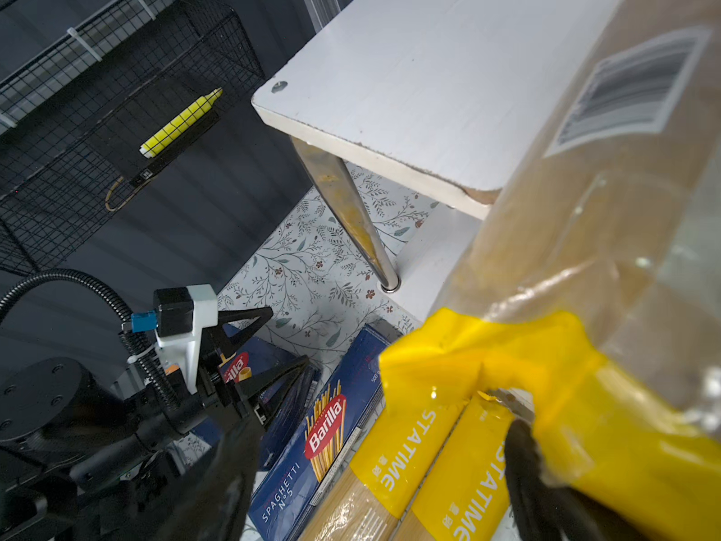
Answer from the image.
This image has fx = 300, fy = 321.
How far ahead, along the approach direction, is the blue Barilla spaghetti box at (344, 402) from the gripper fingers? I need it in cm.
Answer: 22.2 cm
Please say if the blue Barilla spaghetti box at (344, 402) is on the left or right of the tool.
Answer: Left
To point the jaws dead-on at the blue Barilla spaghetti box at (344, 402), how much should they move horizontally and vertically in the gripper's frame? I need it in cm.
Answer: Left 4.6 cm, then down 25.0 cm
